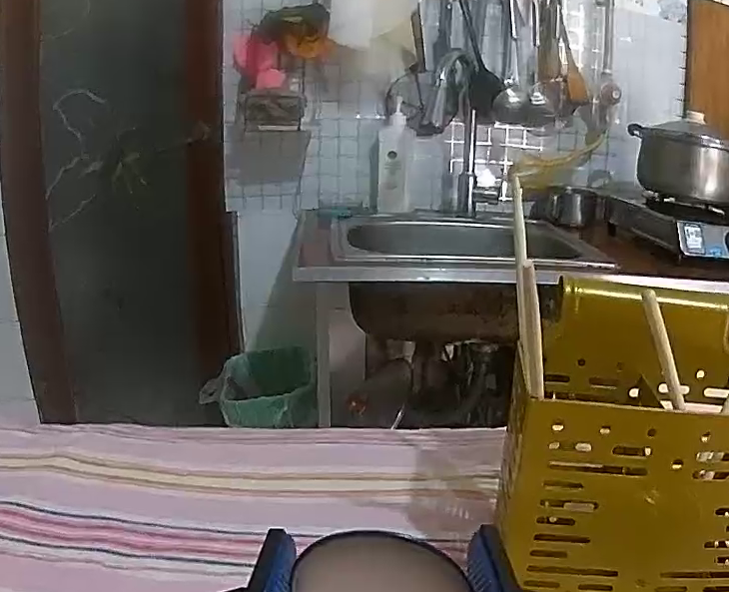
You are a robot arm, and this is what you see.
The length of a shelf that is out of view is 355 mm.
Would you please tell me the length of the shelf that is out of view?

355 mm

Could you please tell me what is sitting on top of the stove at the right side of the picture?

A metal pot with a lid

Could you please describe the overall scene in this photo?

This is a kitchen with a metal sink set against a tiled wall, with utensils hanging above it and a pot on a stove to the right. In the foreground, a yellow perforated holder with sticks in it stands on a striped cloth. A dark door and a green bin are on the left.

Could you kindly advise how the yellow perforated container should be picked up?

Keep it upright and grip it gently by its sides.

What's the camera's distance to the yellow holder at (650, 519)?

0.26 metres

